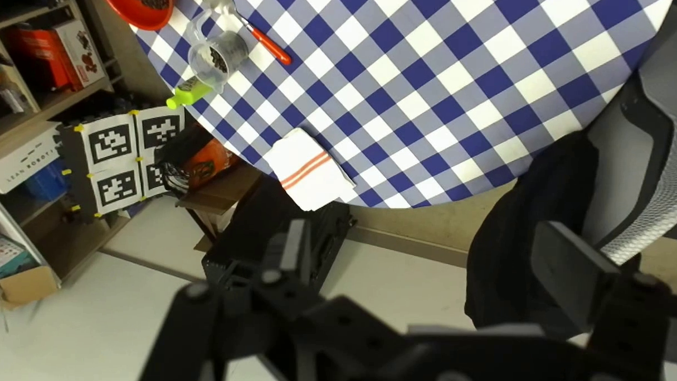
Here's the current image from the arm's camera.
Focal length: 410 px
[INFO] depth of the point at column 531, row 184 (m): 0.55
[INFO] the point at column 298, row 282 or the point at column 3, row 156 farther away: point at column 3, row 156
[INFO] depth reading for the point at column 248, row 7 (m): 0.72
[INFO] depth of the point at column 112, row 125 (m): 1.82
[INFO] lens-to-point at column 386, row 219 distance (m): 1.96
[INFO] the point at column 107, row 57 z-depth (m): 2.03
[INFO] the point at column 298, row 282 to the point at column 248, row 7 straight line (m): 0.72
